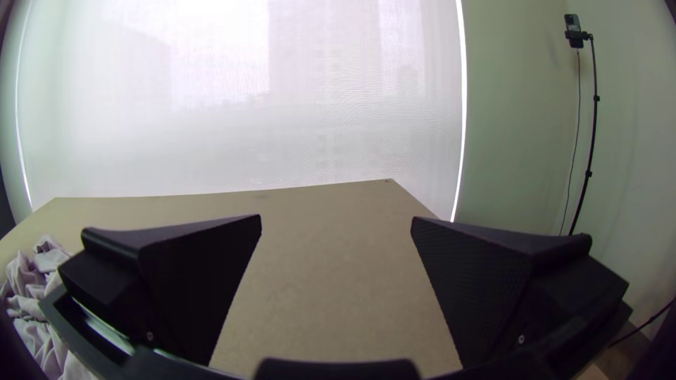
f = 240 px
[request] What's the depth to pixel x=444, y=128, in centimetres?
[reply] 65.9
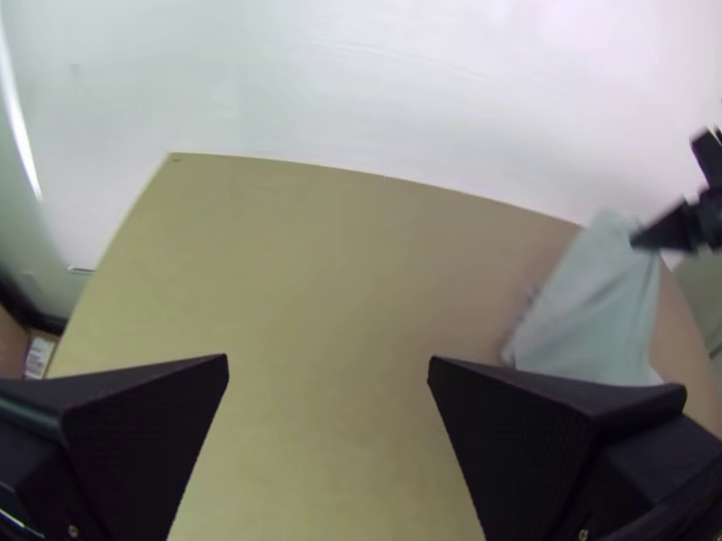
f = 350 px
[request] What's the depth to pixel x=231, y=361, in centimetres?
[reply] 31.0
